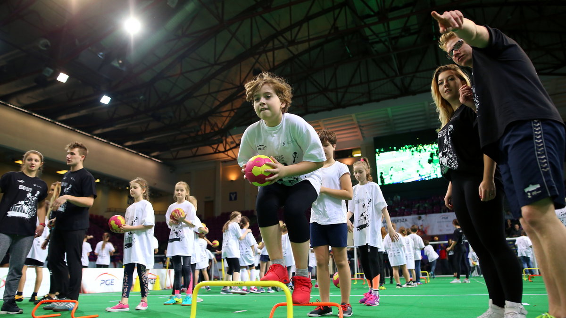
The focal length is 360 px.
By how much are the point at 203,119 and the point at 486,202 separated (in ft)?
63.9

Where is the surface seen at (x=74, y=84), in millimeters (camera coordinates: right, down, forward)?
(-9769, -3507, 16734)

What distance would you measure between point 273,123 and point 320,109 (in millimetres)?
19238

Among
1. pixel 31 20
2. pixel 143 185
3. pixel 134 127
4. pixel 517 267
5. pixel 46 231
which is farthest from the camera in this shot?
pixel 134 127

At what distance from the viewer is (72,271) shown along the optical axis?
4.06 meters

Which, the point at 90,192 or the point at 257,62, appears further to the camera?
the point at 257,62

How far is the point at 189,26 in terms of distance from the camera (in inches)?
546

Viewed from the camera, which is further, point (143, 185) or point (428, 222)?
point (428, 222)

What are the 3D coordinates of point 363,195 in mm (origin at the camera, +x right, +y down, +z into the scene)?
(1144, 517, 5047)

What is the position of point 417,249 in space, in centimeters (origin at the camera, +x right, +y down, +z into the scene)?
(387, 261, 1026)

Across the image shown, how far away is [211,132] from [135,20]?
1028cm

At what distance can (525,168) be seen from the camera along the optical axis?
1.67 m

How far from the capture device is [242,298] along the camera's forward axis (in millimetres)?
6105

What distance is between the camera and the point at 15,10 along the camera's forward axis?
11.1 m

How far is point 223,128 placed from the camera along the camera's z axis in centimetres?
2216

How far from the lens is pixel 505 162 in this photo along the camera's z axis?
1.89 m

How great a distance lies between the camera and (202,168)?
27406mm

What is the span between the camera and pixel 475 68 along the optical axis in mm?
2051

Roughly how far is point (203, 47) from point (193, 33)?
3.34 m

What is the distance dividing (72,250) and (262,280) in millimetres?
3104

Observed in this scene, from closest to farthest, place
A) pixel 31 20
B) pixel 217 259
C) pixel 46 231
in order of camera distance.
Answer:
pixel 46 231, pixel 31 20, pixel 217 259

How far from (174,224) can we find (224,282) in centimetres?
439
